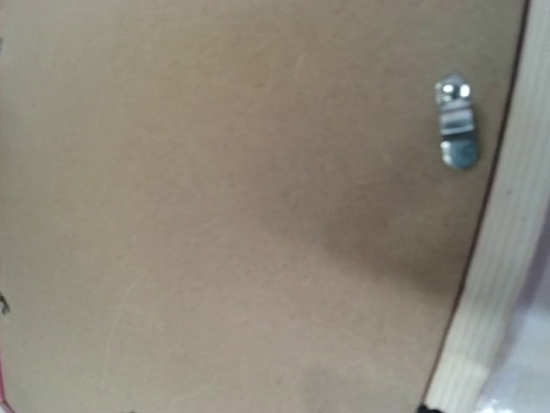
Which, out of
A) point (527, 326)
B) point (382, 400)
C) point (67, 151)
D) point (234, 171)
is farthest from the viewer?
point (67, 151)

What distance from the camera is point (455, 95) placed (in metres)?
0.107

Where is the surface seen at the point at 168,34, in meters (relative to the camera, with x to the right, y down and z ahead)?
(-0.039, -0.066, 0.160)

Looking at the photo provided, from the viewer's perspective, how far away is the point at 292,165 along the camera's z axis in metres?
0.142

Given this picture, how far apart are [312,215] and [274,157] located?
23 mm

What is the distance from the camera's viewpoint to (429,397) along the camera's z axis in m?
0.121

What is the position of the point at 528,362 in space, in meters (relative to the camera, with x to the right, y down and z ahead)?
(0.071, 0.043, 0.106)

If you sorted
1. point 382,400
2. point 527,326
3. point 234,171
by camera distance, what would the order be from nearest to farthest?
1. point 527,326
2. point 382,400
3. point 234,171

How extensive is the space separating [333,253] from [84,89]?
0.141 meters

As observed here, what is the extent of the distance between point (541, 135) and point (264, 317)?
0.342 ft

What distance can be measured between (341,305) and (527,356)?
0.056 m

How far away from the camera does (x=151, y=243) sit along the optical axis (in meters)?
0.180

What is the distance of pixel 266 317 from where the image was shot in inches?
5.94

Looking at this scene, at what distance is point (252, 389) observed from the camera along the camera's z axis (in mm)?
159

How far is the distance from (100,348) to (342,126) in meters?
0.170

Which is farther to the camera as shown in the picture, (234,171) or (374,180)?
(234,171)

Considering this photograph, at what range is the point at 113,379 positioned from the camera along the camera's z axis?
8.34 inches

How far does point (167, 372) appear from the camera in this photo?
185 mm

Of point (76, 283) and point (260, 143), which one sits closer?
point (260, 143)

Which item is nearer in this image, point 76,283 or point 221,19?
point 221,19

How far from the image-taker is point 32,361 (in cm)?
27.3

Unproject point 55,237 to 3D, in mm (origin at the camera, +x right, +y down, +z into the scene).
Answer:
(-118, 17, 225)

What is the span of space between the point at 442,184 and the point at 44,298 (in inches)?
9.20
